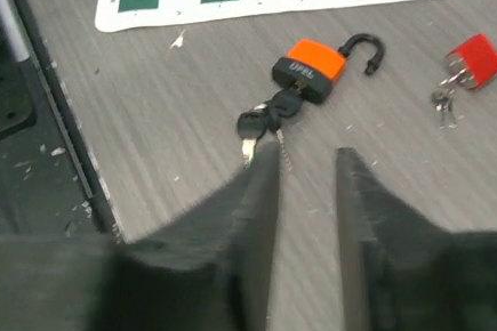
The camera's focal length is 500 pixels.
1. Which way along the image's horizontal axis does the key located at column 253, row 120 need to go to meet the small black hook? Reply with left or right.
right
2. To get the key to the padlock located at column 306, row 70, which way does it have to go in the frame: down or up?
up
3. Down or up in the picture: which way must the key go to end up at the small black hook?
up
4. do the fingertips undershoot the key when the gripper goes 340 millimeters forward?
no
